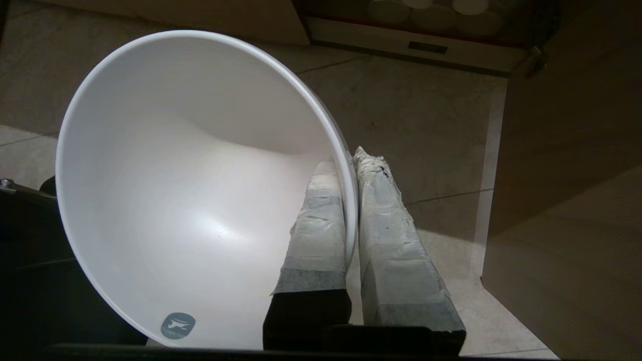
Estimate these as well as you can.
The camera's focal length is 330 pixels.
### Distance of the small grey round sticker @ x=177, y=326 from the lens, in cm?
13.0cm

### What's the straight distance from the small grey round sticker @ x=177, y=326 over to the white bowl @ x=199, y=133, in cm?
8.4cm

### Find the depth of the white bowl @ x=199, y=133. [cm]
15.1cm

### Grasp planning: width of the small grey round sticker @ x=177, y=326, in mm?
11mm

